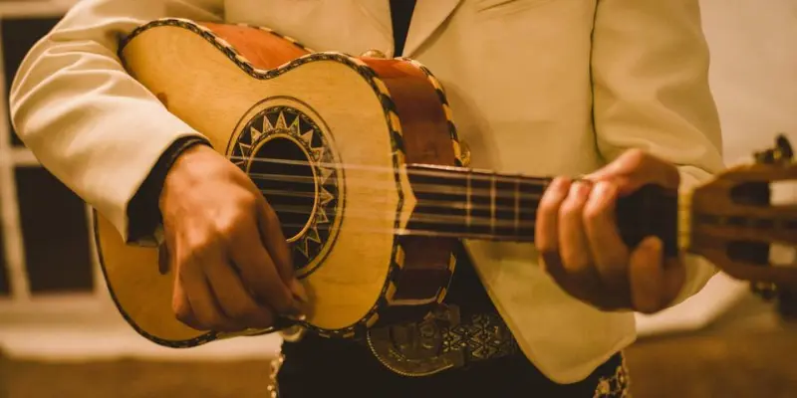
- Would the guitar neck go between two walls 0.1 m apart?
(A) Yes (B) No
- A
- Of the guitar neck and the painted sound hole decoration, which one is farther from the camera?
(A) the painted sound hole decoration (B) the guitar neck
- A
- Can you estimate how long the painted sound hole decoration is?
(A) 0.142 m (B) 0.290 m
- A
- how long is the ornate belt buckle located at (418,344) actually, not in the image
(A) 0.033 m (B) 0.082 m (C) 0.021 m (D) 0.052 m
- B
- What distance is the ornate belt buckle located at (418,344) from the camera at?
(A) 0.933 m (B) 1.872 m
- A
- How long is the guitar neck at its longest point?
(A) 0.456 m (B) 2.148 m (C) 0.989 m (D) 0.210 m
- D
- So how far is the ornate belt buckle located at (418,344) from the guitar neck located at (520,206)?
(A) 0.332 m (B) 0.199 m (C) 0.553 m
- B
